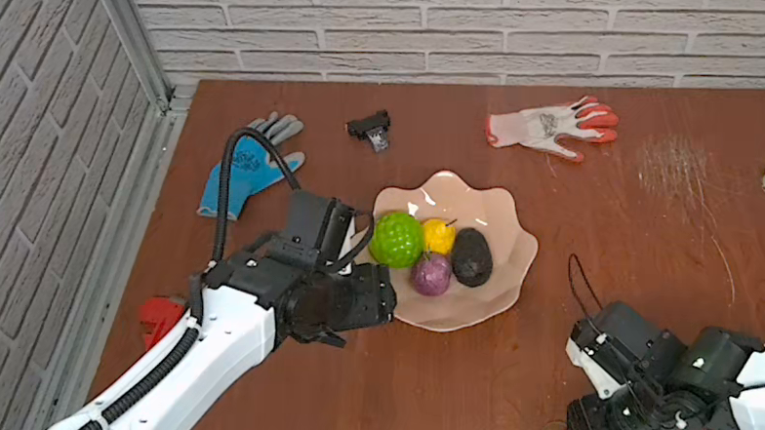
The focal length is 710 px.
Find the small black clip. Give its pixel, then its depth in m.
(376, 130), 1.165 m
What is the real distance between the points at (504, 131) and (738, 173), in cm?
38.4
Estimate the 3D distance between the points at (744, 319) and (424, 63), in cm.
65.7
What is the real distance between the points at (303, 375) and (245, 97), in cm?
53.8
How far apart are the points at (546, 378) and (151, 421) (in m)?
0.563
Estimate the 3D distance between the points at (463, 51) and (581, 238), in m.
0.388
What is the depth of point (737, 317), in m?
0.979
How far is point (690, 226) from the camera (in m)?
1.079
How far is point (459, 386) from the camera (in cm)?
91.0
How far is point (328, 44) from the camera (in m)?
1.210
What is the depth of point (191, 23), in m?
1.169
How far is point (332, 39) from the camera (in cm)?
119.8
